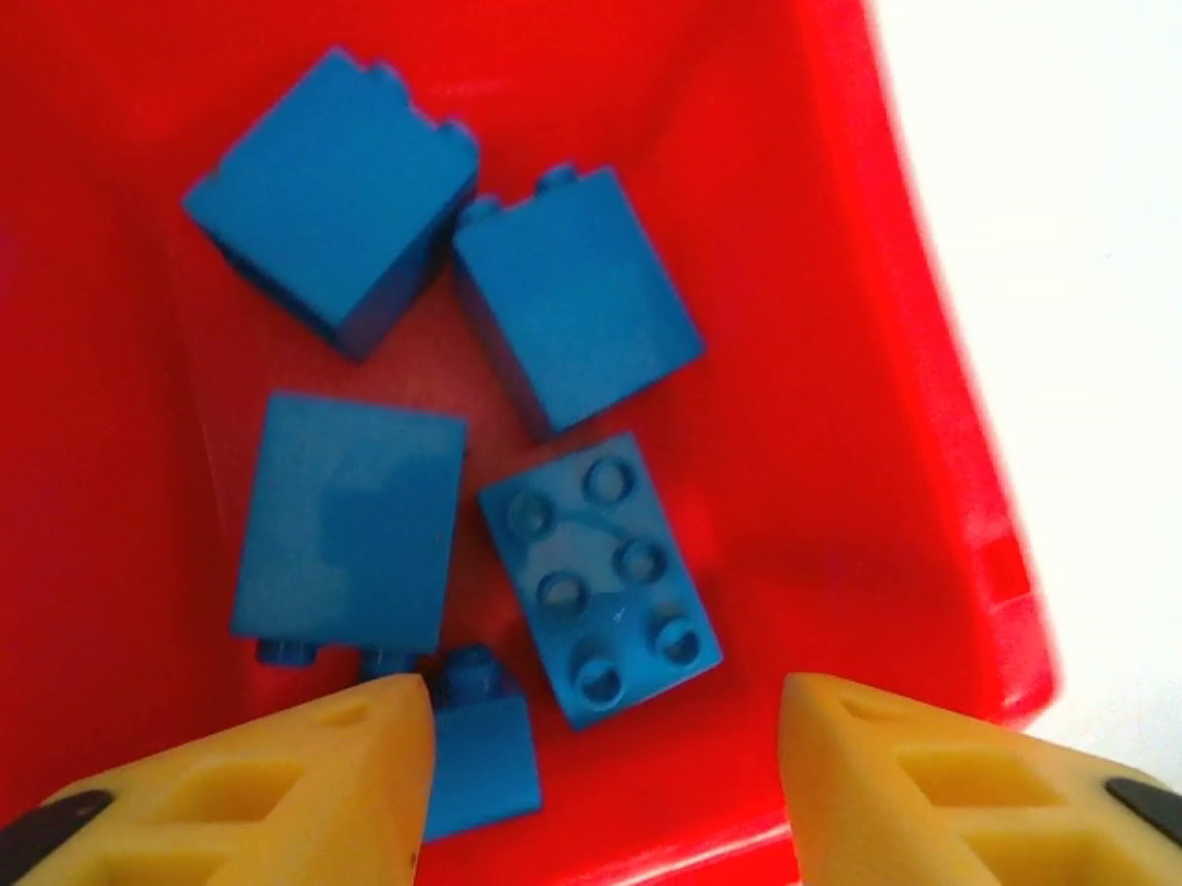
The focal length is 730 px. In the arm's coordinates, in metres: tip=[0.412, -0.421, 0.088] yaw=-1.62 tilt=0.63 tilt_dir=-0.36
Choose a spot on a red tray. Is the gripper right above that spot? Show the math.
Red tray: at (819, 453)
Where the gripper would land: (557, 667)
Error right in the picture ≈ 0.035 m
Error up in the picture ≈ 0.035 m
Picture right, in the arm's axes = (cos(yaw), sin(yaw)) = (cos(-1.62), sin(-1.62)) = (-0.049, -0.999)
Picture up, in the arm's axes = (-sin(yaw), cos(yaw)) = (0.999, -0.049)
Move = error right × picture right + error up × picture up = 0.035 × (-0.049, -0.999) + 0.035 × (0.999, -0.049) = (0.033, -0.037) m
Goal = tip + move = (0.412, -0.421) + (0.033, -0.037) = (0.445, -0.458) m
Length of the move = √(0.033² + (-0.037)²) = 0.050 m
Lined up (within 0.02 m)? 0.050 ≥ 0.02, so no
